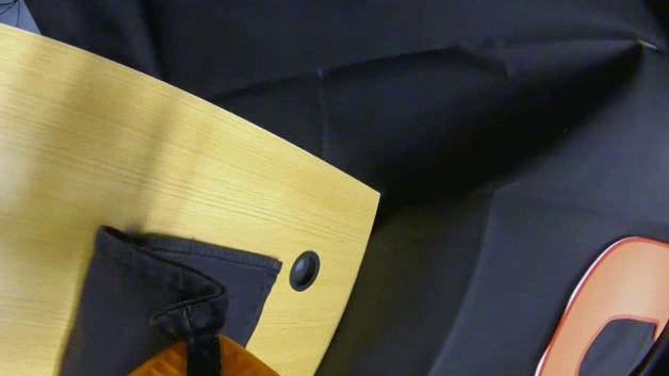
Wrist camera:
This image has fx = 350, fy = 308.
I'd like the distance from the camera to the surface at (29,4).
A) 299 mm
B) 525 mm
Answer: B) 525 mm
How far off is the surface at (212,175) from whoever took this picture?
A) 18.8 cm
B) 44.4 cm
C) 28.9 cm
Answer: C) 28.9 cm
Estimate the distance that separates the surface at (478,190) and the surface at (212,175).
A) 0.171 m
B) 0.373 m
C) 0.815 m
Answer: B) 0.373 m
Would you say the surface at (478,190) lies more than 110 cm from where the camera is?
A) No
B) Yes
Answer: A) No
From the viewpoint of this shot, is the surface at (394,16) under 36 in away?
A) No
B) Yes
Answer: B) Yes
